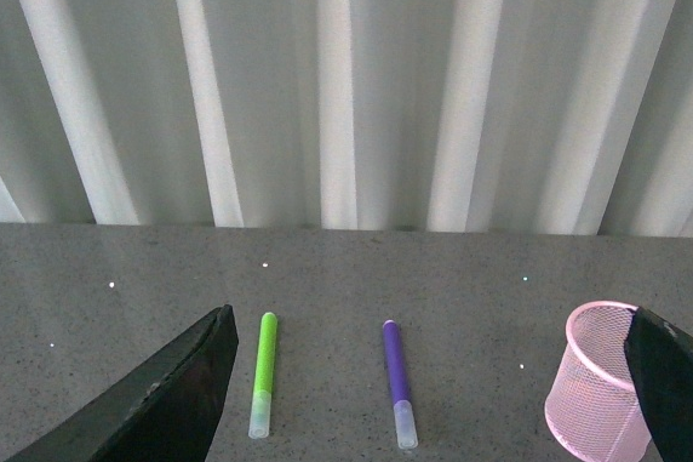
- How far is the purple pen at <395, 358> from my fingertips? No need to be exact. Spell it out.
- fourteen inches
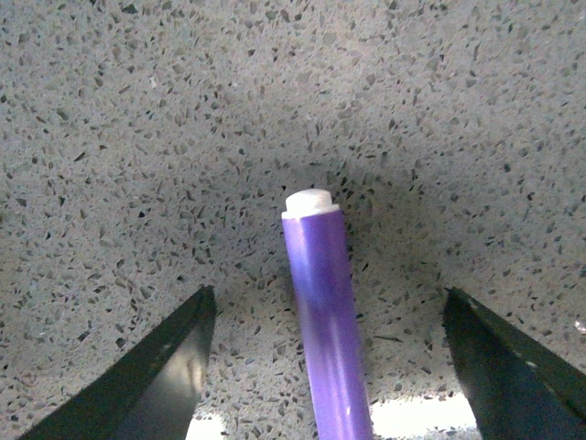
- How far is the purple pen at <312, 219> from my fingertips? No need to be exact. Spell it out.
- one inch
